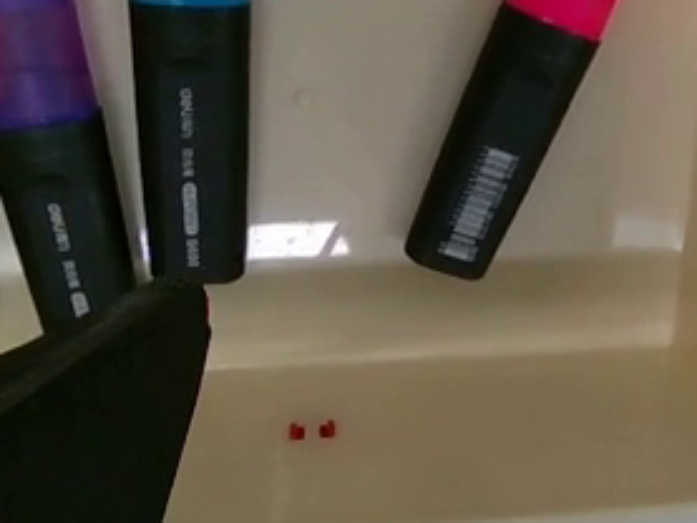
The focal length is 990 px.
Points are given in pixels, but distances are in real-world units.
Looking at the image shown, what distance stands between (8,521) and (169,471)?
4.6 cm

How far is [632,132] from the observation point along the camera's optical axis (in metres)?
0.264

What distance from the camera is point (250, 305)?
28.0cm

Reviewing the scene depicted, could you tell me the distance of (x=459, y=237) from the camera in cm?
26.0

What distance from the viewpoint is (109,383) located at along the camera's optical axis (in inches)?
4.86

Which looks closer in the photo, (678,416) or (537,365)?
(678,416)

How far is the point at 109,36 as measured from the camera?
9.78 inches

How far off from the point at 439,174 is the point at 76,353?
0.500ft

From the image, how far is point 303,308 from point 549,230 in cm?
7.2

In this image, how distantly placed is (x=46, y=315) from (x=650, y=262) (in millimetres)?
164

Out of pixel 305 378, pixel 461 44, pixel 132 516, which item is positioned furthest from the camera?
pixel 305 378

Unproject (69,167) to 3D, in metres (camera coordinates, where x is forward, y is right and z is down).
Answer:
(0.245, -0.065, -0.023)

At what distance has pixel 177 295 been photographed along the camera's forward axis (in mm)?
146

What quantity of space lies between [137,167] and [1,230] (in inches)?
1.47

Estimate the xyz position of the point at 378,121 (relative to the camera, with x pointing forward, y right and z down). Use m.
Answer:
(0.260, 0.008, -0.037)

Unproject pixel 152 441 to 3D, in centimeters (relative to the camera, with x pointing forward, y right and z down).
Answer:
(13.7, -2.5, 2.3)

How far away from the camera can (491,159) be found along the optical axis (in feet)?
0.817

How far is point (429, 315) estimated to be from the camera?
283 mm

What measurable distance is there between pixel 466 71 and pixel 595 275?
72 mm

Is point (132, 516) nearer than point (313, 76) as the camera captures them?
Yes

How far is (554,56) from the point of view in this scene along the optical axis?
236 mm

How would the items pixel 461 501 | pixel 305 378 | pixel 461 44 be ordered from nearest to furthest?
pixel 461 501 → pixel 461 44 → pixel 305 378

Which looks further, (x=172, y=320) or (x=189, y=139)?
(x=189, y=139)
